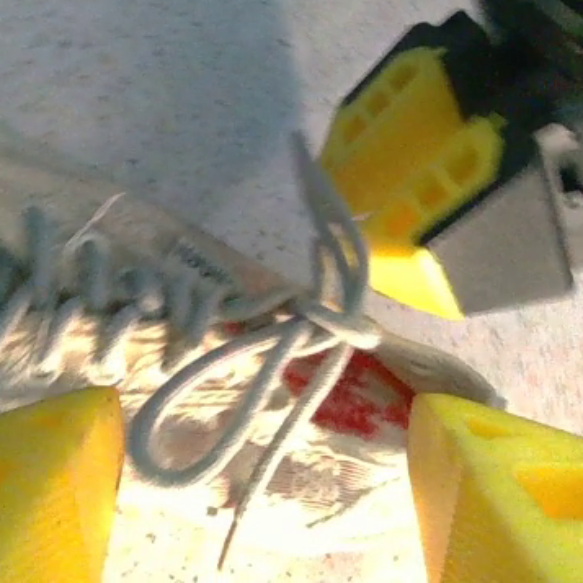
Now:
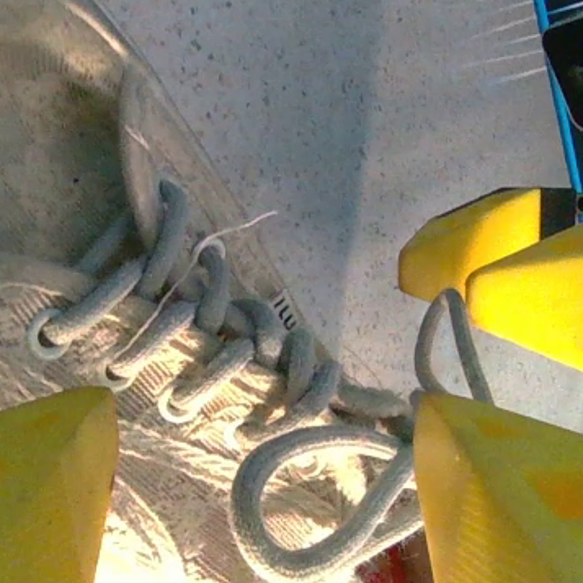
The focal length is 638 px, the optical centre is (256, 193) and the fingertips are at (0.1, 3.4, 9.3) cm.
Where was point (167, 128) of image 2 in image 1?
[15, 162]
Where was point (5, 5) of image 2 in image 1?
out of view
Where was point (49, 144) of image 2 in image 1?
out of view
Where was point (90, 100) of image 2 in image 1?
out of view
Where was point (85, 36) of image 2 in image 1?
out of view
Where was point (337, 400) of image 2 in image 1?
[221, 320]
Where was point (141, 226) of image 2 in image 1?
[13, 258]
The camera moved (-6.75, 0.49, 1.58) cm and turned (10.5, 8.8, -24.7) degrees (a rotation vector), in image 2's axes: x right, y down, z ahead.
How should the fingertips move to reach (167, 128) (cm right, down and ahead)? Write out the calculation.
Match in image 1: (15, 162)
Lens distortion: small
Corrected for the turn = (15, 162) rotated by (-10.5, -8.8, 24.7) degrees = (-87, 151)
Parallax in x = -87 − 167 = -254 px
Pixels from centre = -87 − 256 = -343 px
Depth = (focal length × move right − pixels from centre × move ahead) / parallax = (638 × (-6.75) − (-343) × 1.58) / (-254) = (-4306.5 − (-541.94)) / (-254) = -3764.56 / (-254) = 14.8 cm
Right of the camera = (x − centre x) × depth / focal length = (167 − 256) × 14.8 / 638 = -2.1 cm
Down from the camera = (y − centre y) × depth / focal length = (128 − 193) × 14.8 / 638 = -1.5 cm
Offset = (right, down, depth) − fingertips = (-2.1, -1.5, 14.8) − (0.1, 3.4, 9.3) = (-2.2, -4.9, 5.5) cm
Between the fingers? no
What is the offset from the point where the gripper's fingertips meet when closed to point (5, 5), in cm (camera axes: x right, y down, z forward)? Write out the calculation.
Match in image 1: out of view, so can't triangulate
Depth by eye ≈ 11.3 cm
Right of the camera = (x − centre x) × depth / focal length = (5 − 256) × 11.3 / 638 = -4.4 cm
Down from the camera = (y − centre y) × depth / focal length = (5 − 193) × 11.3 / 638 = -3.3 cm
Offset = (right, down, depth) − fingertips = (-4.4, -3.3, 11.3) − (0.1, 3.4, 9.3) = (-4.5, -6.7, 2.0) cm
Between the fingers? no
